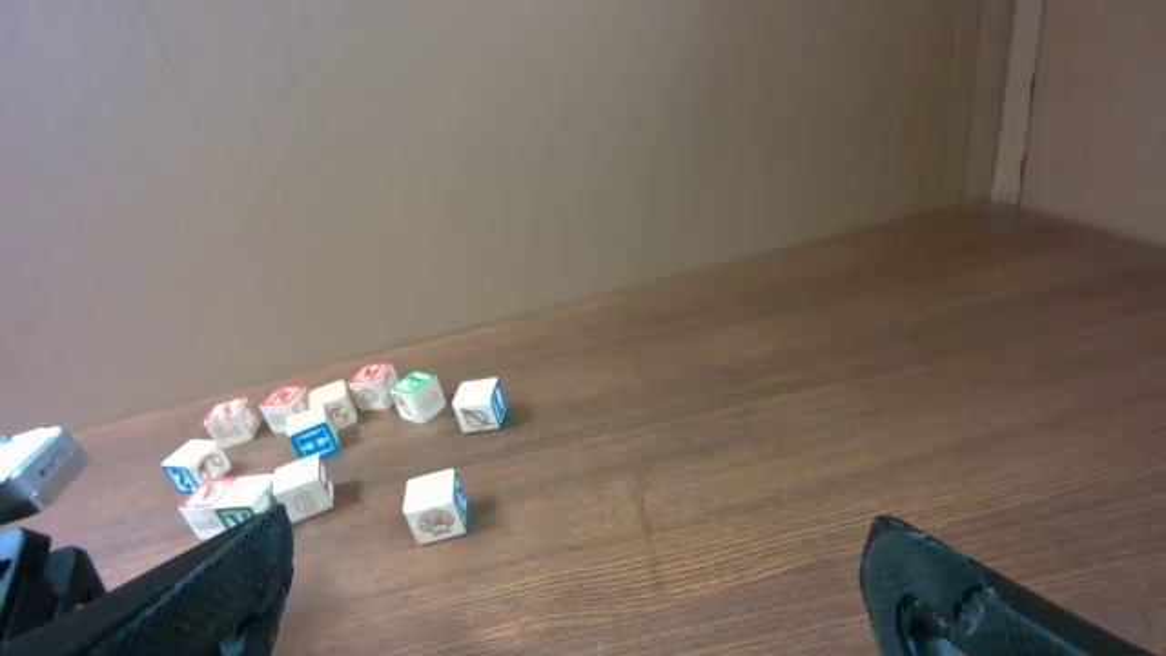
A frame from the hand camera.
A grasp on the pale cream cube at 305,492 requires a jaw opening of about 3.3 cm.
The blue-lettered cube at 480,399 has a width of 3.8 cm.
